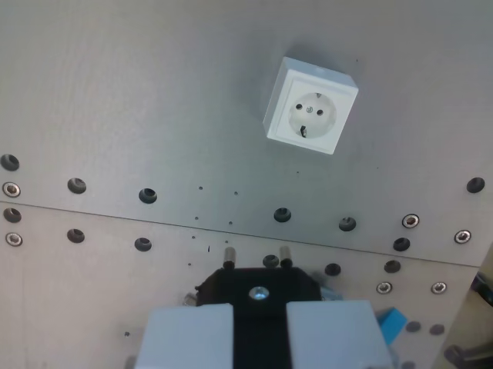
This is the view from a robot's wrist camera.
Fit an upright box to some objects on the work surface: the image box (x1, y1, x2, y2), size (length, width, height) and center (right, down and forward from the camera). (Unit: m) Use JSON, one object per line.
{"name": "white power socket", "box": [263, 57, 358, 155], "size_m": [0.062, 0.061, 0.053], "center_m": [0.052, -0.071, 0.406]}

